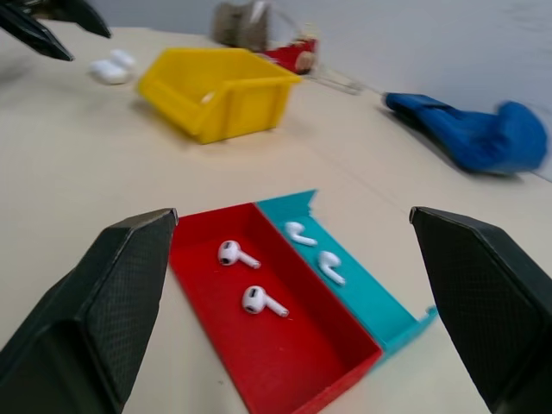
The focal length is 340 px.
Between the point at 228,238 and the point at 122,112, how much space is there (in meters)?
0.27

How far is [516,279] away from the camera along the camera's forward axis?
6.0 centimetres

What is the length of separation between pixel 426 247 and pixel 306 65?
751mm

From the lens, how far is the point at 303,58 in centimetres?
73.9

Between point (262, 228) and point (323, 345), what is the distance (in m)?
0.10

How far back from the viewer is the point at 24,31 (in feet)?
1.09

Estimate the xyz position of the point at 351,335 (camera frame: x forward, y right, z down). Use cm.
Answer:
(21.9, 5.2, 8.4)

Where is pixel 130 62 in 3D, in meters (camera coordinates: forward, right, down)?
(0.506, -0.216, -0.221)

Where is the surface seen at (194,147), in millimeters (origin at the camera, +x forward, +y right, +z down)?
(419, -97, -75)

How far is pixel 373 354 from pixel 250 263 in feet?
0.38

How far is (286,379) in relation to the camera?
20.8cm

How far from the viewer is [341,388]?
194 mm

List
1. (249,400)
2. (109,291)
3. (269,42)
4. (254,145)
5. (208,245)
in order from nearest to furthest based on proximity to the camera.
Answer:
1. (109,291)
2. (249,400)
3. (208,245)
4. (254,145)
5. (269,42)

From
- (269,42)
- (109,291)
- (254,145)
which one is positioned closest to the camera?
(109,291)

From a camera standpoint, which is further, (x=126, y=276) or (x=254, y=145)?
(x=254, y=145)

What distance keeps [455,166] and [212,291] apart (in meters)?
0.52

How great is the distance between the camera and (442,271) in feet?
0.27

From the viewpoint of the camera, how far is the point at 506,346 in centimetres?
6.2

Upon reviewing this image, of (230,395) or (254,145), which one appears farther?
(254,145)

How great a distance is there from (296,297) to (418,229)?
0.17 m

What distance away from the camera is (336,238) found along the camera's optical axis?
342mm

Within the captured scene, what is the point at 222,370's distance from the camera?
0.20 metres

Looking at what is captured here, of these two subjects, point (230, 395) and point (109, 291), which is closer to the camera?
point (109, 291)
